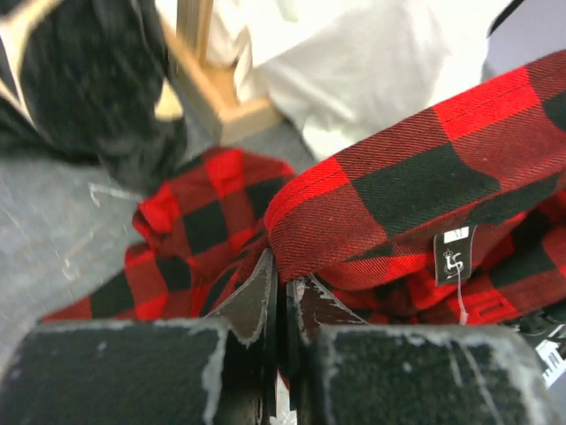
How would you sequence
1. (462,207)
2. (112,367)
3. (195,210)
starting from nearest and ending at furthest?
(112,367) → (462,207) → (195,210)

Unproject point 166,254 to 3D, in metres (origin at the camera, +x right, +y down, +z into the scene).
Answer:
(-0.105, 0.037, 0.297)

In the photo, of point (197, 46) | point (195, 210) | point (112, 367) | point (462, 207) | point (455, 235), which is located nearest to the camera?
point (112, 367)

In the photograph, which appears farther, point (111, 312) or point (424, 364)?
point (111, 312)

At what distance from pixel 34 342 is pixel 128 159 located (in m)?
0.350

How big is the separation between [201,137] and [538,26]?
66.0 centimetres

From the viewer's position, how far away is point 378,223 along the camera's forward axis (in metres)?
0.110

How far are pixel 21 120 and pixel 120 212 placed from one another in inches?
4.78

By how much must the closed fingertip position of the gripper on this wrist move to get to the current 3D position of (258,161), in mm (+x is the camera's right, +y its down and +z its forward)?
(-22, -60, 131)

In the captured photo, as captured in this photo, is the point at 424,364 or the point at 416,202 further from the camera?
the point at 416,202

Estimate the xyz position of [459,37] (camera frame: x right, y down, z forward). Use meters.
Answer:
(0.134, -0.137, 0.268)

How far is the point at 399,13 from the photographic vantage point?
0.924 feet

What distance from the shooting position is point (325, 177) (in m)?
0.119

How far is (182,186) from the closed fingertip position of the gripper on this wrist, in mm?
168

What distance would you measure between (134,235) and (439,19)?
349 millimetres

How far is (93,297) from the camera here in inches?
12.80

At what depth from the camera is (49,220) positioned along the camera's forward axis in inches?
13.93

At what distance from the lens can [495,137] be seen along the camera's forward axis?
0.118 m

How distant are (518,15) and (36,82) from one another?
799 mm

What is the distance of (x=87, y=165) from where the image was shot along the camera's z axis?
0.384 m

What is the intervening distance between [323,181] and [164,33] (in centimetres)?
40.6

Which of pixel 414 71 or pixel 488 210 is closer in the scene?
pixel 488 210

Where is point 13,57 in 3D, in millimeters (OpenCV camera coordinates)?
(-224, -126, 279)

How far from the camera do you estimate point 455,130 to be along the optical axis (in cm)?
12.0

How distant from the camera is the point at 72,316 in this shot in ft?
1.016

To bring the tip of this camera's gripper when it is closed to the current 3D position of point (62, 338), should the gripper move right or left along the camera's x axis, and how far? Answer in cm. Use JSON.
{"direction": "left", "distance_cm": 2.0}

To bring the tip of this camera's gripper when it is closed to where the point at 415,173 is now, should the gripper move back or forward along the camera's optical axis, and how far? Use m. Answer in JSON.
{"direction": "back", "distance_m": 0.034}
